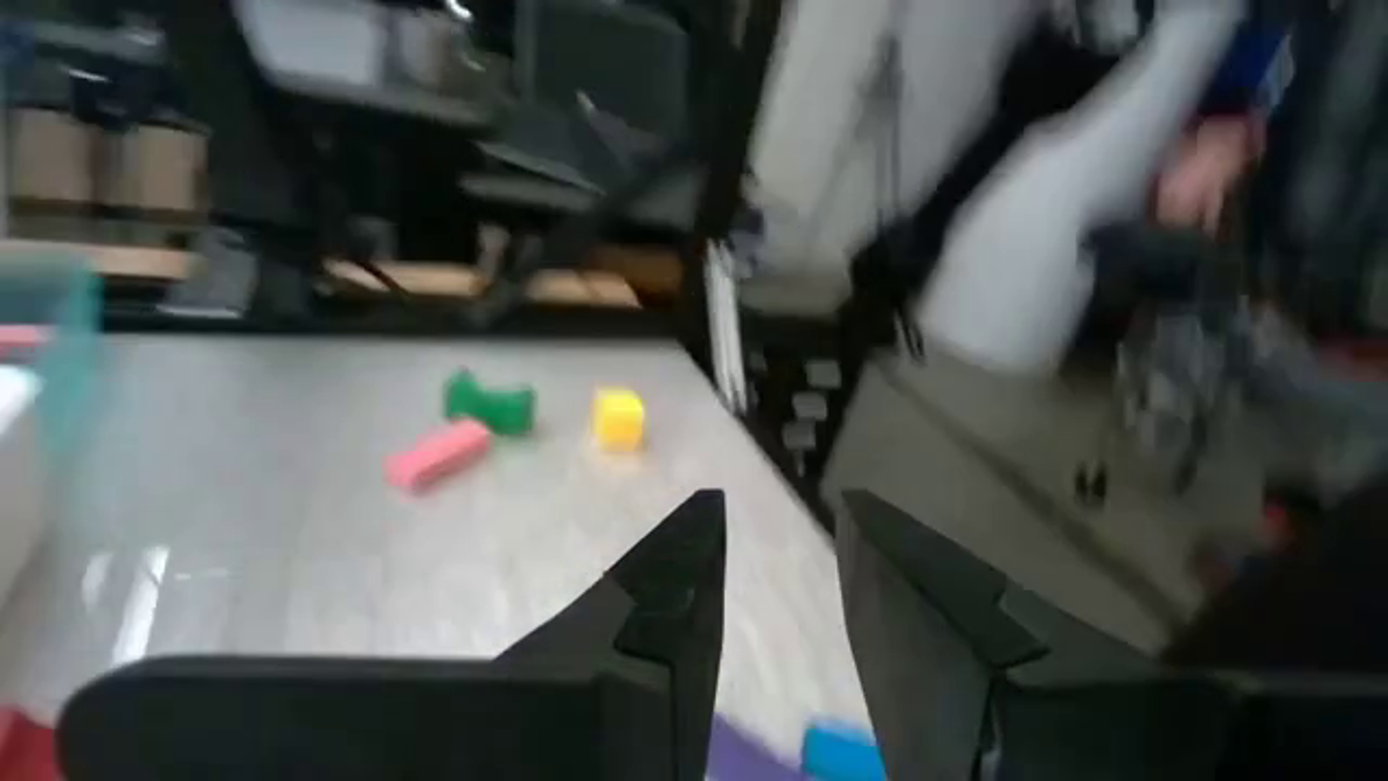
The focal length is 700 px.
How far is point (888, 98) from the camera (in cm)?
300.0
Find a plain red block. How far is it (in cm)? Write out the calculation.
Position in the image: (450, 447)
Edge pixels: (391, 480), (487, 429)
Apparent size = √((487 - 391)² + (480 - 429)²) = 109 px
True size ≈ 7.3 cm
Distance from the camera = focal length · true size / apparent size = 700 · 7.3 / 109 = 46.9 cm
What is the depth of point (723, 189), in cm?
64.4
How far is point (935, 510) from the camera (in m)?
2.04
